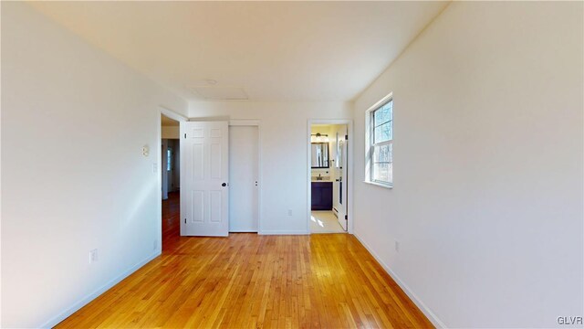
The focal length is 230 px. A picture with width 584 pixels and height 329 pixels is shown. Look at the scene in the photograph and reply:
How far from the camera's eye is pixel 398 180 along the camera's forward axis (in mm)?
2449

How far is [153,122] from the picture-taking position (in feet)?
10.3

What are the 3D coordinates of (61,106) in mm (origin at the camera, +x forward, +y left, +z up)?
(1890, 1856, 467)

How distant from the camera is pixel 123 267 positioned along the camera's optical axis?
2.58 m

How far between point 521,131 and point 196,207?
418 centimetres

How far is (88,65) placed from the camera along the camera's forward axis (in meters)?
2.14

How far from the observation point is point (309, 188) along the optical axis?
13.8ft

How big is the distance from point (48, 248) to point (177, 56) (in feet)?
6.51

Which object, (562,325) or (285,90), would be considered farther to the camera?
(285,90)

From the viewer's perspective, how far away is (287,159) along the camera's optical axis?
13.7ft

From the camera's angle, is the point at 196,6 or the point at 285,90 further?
the point at 285,90

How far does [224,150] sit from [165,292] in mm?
2350

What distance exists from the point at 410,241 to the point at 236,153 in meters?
3.16

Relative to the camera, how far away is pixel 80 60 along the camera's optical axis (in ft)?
6.79

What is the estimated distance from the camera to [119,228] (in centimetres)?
253

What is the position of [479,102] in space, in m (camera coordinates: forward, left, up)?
(1.38, -1.10, 0.36)

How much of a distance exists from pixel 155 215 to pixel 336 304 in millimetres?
2574

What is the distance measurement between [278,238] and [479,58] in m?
3.46

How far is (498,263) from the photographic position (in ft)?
4.15

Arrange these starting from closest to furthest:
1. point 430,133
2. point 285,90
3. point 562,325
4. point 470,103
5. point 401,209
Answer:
point 562,325
point 470,103
point 430,133
point 401,209
point 285,90

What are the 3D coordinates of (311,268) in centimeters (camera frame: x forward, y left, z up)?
(284, -24, -125)

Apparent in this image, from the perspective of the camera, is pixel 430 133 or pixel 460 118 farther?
pixel 430 133

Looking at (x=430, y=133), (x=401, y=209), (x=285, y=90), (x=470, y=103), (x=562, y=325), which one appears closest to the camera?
(x=562, y=325)
